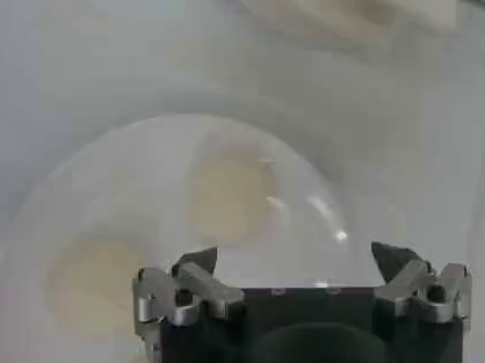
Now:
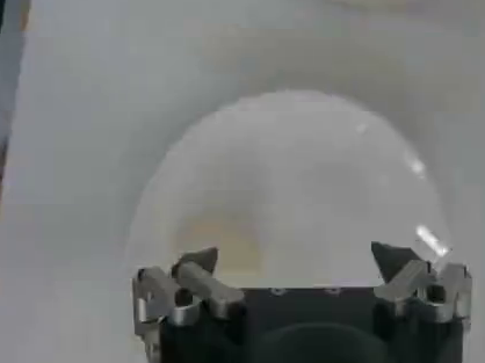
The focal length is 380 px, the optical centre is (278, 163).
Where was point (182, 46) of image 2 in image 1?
[106, 51]
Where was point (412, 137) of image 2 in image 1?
[335, 179]
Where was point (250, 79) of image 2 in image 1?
[174, 96]
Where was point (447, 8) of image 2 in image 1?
[389, 58]
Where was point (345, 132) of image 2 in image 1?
[264, 166]
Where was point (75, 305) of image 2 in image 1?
out of view
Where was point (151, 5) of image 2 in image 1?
[79, 2]
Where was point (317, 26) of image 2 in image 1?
[255, 53]
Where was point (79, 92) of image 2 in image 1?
out of view
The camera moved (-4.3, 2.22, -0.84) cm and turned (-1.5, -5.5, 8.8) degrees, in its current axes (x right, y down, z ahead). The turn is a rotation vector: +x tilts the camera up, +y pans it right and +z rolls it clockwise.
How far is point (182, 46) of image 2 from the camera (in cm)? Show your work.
Same point in image 1: (106, 51)
Lens distortion: small
With the camera's turn undone = (106, 51) rotated by (1.5, 5.5, -8.8) degrees = (132, 69)
Shift in x = 132 - 182 = -50 px
Pixels from centre = 132 - 278 = -146 px
Depth = (focal length * move right - pixels from centre * move ahead) / shift = (380 * (-4.3) - (-146) * (-0.84)) / (-50) = (-1634 - 122.64) / (-50) = -1756.64 / (-50) = 35.1 cm
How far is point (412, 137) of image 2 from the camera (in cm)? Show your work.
Same point in image 1: (335, 179)
Lens distortion: small
With the camera's turn undone = (335, 179) rotated by (1.5, 5.5, -8.8) degrees = (374, 157)
Shift in x = 374 - 412 = -38 px
Pixels from centre = 374 - 278 = 96 px
Depth = (focal length * move right - pixels from centre * move ahead) / shift = (380 * (-4.3) - 96 * (-0.84)) / (-38) = (-1634 - (-80.64)) / (-38) = -1553.36 / (-38) = 40.9 cm
